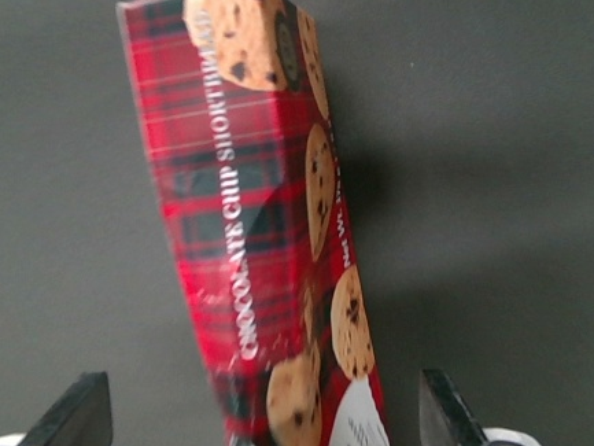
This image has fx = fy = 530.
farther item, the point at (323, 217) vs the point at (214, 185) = the point at (323, 217)
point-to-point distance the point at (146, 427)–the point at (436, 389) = 20 cm
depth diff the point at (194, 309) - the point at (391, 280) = -11 cm
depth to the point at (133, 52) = 14 cm
